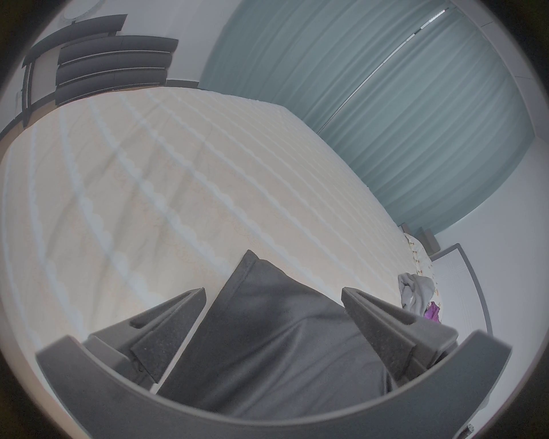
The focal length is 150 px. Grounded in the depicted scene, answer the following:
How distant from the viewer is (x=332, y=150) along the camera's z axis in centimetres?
95.4

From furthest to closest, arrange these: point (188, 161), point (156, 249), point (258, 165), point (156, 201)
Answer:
point (258, 165) → point (188, 161) → point (156, 201) → point (156, 249)

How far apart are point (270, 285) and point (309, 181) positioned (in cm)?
31.8

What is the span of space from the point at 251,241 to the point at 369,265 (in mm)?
351

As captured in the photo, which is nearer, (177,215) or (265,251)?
(177,215)

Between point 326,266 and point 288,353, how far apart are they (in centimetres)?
16.4

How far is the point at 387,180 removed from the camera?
114.9 cm

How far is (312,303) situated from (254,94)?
1.755 meters

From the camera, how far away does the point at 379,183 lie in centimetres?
119.7

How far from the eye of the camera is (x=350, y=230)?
1.316 feet

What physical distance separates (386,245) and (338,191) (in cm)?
34.7

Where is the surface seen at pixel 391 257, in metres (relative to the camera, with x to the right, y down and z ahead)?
(0.497, 0.161, 0.518)

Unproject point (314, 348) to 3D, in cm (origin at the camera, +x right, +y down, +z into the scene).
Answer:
(5.5, 17.4, 15.6)

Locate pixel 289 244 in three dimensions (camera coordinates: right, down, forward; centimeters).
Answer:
(2.5, 4.1, 23.7)

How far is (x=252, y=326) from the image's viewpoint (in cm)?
13.8

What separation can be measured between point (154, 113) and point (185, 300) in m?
0.370

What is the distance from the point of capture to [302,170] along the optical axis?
42.3 centimetres

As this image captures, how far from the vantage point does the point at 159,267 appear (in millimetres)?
123

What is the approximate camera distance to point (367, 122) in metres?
0.982

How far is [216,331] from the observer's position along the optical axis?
117mm

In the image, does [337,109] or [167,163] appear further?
[337,109]

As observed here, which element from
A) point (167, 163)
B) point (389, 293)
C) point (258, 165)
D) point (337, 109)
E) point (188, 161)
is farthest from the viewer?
point (337, 109)

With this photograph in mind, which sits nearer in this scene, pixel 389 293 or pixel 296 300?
pixel 296 300
